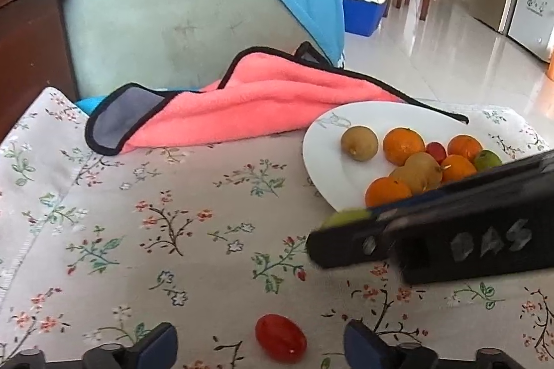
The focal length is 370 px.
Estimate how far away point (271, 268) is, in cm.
21.2
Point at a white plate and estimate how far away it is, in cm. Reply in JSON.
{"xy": [341, 179], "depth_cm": 25.7}
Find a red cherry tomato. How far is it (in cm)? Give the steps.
Position in the image: (280, 338)
Endpoints: (260, 318), (301, 358)
Apparent span = √((301 − 260)² + (358 − 318)²) = 57 px
True span ≈ 2.8 cm
Depth = focal length × true span ÷ apparent span = 370 × 2.8 ÷ 57 = 18.2 cm
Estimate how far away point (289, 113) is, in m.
0.31
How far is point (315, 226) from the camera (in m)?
0.24
